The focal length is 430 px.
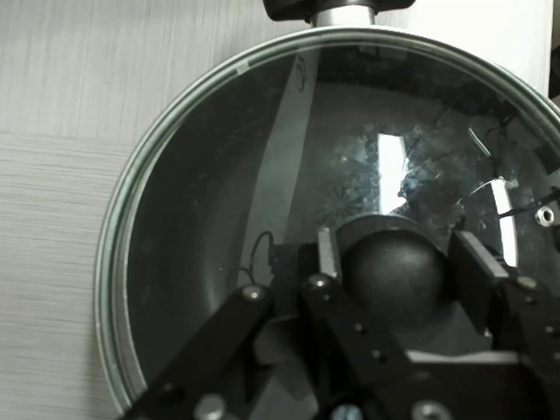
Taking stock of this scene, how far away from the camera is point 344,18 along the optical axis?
8.31 inches

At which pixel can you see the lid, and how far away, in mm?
[220,175], 212 mm

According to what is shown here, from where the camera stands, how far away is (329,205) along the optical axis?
0.203 meters

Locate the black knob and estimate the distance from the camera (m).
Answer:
[395, 273], 0.156 m

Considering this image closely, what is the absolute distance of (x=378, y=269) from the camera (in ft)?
0.515

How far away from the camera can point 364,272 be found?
15.7cm

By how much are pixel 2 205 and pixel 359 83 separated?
0.907 feet

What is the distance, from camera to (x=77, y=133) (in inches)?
13.02

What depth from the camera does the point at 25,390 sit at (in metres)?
0.323

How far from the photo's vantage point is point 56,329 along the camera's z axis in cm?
32.3

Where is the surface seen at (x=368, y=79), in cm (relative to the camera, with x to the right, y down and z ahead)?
(4.4, -6.5, 20.8)

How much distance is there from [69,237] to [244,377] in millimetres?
264

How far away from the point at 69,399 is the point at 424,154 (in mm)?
298

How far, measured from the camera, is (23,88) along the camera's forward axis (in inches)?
13.24

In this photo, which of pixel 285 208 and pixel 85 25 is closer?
pixel 285 208

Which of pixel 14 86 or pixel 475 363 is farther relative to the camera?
pixel 14 86

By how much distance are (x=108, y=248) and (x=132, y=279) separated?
0.018m

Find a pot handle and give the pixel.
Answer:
(343, 10)

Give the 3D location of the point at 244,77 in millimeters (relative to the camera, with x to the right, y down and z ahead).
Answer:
(-16, -61, 200)

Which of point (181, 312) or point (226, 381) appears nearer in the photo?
point (226, 381)
